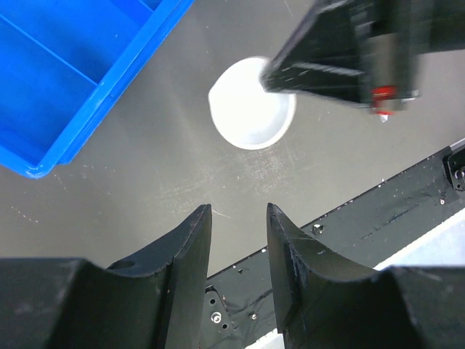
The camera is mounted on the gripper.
i need the depth for the blue divided plastic tray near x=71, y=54
Reply in plain English. -> It's about 28.8 centimeters away.
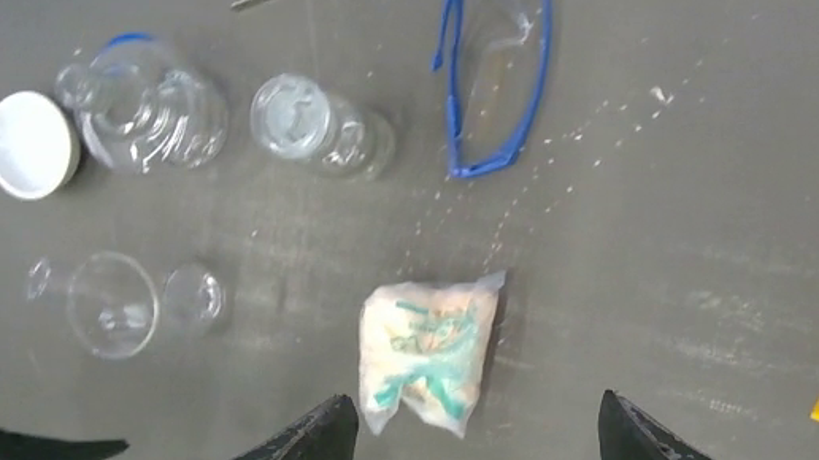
i need the depth for the small plastic bag near x=426, y=333
Reply in plain English. -> It's about 34.9 centimeters away.
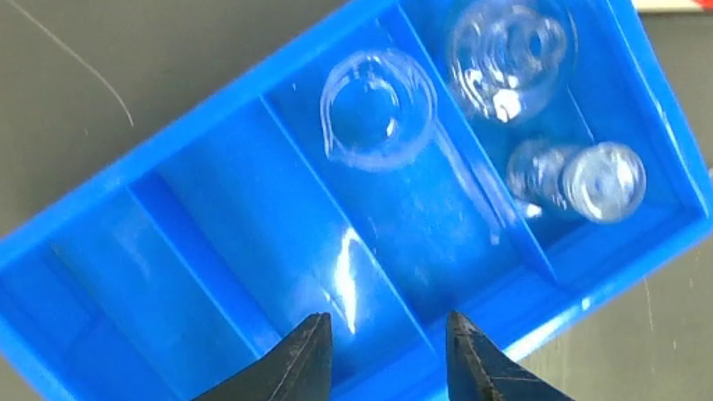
i need the depth for the blue divided plastic tray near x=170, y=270
Reply in plain English. -> It's about 34.6 centimeters away.
